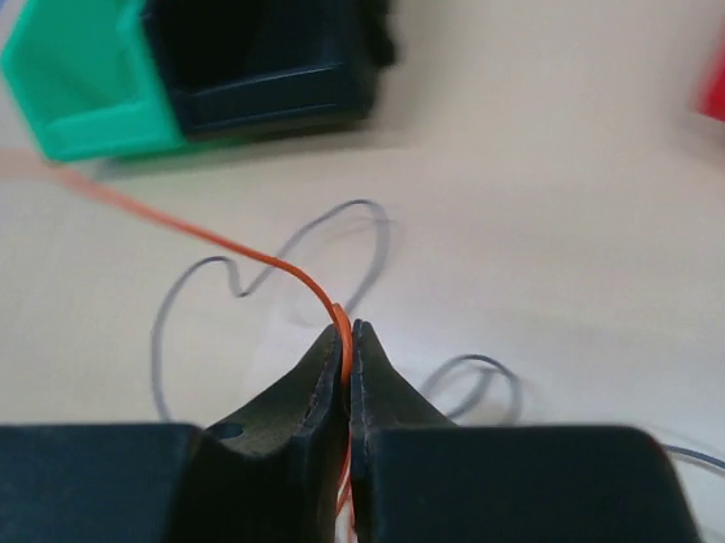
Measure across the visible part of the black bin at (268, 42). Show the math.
Physical size ≈ 13.4 cm
Edge pixels: (151, 47), (394, 47)
Size in the image = 394 − 151 = 243 px
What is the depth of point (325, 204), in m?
0.272
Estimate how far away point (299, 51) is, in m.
0.322
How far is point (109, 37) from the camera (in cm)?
37.9
